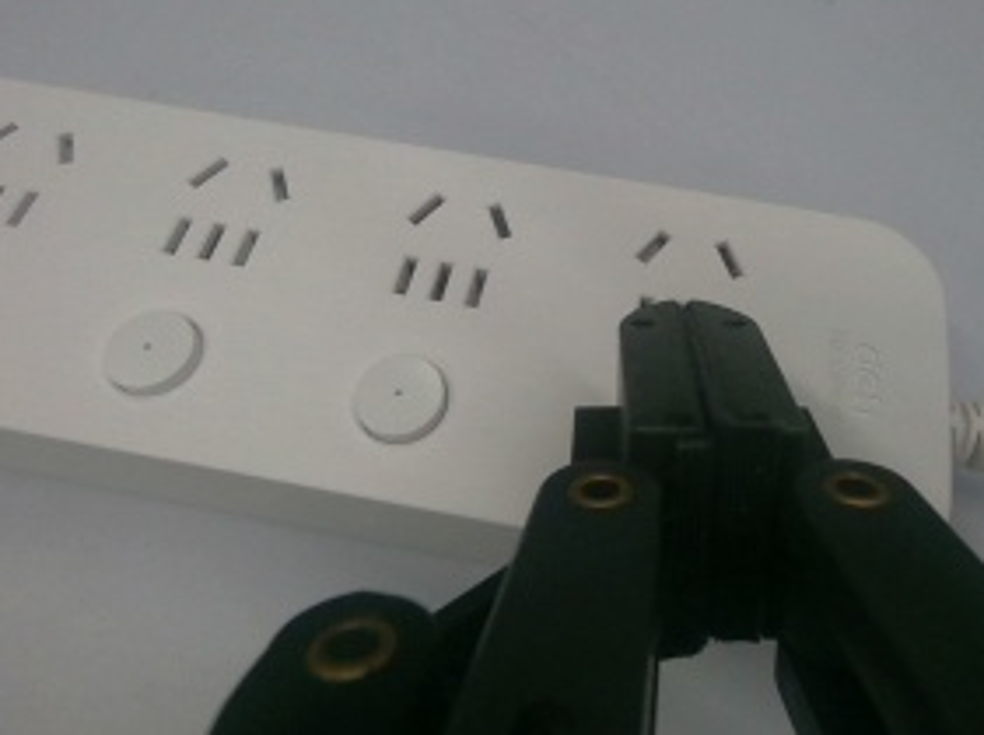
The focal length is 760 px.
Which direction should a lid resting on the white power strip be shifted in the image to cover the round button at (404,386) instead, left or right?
right
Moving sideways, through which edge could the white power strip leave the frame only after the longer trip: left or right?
right
